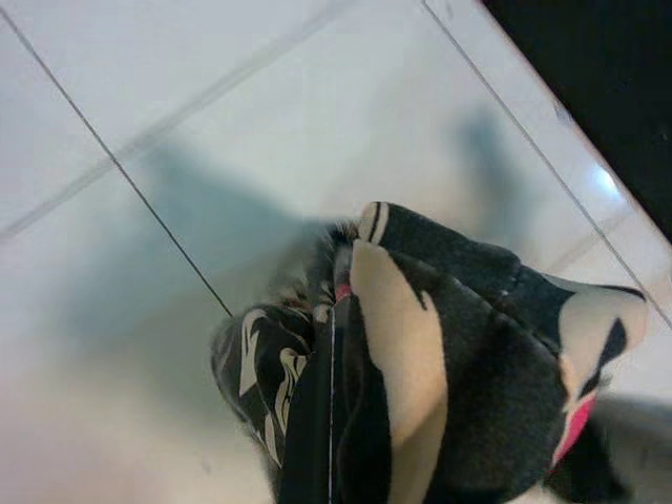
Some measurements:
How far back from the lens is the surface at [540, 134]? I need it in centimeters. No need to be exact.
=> 75 cm
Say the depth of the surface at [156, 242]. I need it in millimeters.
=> 672 mm
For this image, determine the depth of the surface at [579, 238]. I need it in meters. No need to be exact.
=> 0.74 m
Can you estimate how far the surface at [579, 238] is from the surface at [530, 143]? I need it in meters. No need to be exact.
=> 0.19 m
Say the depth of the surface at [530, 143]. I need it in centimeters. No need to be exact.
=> 75 cm
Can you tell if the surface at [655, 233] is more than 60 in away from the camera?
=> no
